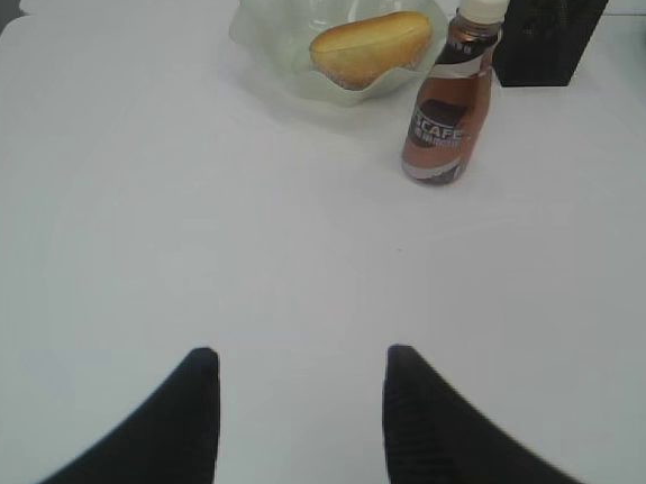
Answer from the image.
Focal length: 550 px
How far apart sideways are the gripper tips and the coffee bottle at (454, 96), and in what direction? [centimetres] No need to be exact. Right by 12 cm
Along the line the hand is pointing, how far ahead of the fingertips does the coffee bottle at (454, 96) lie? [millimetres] About 331 mm
